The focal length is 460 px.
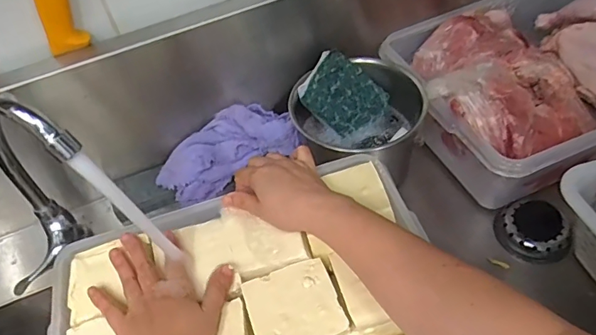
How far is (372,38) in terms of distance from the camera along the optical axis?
2.126ft

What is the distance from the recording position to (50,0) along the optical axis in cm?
44.9

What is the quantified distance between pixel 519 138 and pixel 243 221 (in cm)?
30.4

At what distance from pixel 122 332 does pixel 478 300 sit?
11.46 inches

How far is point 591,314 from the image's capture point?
47.7 cm

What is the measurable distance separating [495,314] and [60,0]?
47.1 cm

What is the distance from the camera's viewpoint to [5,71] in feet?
1.602

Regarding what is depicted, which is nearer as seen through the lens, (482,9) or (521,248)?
(521,248)

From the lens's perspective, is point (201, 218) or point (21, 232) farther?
point (21, 232)

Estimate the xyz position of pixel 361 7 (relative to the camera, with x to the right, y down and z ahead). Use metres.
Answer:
(0.089, -0.227, 0.674)

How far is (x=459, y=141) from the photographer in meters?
0.531

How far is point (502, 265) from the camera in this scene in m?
0.509

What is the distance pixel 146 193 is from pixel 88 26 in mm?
224

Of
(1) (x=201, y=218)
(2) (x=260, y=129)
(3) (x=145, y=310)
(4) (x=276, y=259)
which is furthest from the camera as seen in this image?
(2) (x=260, y=129)

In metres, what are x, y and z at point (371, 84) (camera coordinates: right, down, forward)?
(0.091, -0.102, 0.583)

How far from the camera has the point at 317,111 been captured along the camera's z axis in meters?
0.571

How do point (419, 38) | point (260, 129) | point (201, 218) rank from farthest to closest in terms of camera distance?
point (419, 38)
point (260, 129)
point (201, 218)

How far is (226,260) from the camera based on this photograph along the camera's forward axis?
1.449 ft

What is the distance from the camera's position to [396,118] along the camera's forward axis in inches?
24.11

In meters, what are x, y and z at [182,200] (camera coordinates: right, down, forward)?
(-0.148, 0.044, 0.590)

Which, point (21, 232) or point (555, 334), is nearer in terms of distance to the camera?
point (555, 334)

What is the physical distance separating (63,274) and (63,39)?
0.240m

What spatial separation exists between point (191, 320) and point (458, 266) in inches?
8.50
